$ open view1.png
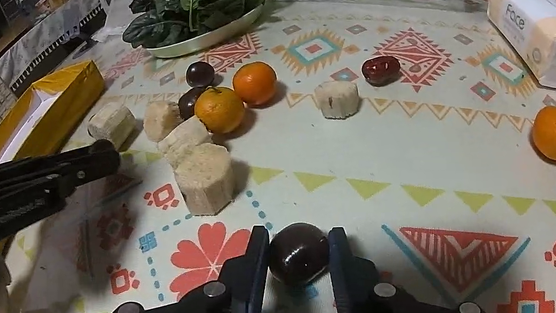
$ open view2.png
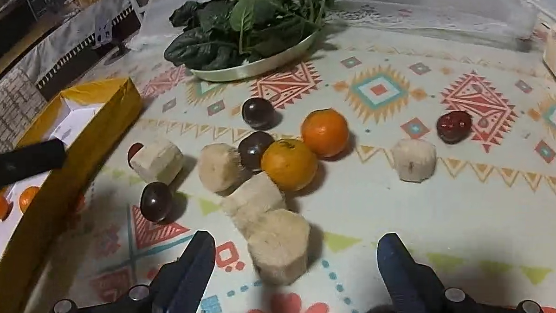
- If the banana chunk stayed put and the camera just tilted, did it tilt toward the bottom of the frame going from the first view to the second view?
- No
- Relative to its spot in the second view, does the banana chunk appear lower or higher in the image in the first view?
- Higher
